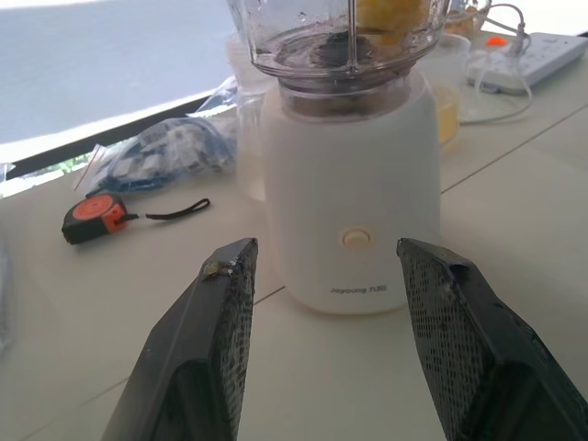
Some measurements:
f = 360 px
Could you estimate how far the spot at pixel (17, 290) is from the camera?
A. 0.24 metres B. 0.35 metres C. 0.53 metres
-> B
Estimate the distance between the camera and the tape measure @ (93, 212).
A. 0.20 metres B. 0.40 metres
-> B
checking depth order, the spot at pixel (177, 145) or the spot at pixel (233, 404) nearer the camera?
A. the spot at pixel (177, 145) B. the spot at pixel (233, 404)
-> B
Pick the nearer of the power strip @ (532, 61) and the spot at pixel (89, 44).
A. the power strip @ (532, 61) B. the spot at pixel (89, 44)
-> A
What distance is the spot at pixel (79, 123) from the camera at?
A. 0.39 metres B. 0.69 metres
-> B
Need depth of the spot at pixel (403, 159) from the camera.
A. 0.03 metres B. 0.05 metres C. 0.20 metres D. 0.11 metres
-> C
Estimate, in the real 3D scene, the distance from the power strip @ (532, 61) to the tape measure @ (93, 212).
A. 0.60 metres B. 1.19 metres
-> A
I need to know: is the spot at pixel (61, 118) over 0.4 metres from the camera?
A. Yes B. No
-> A
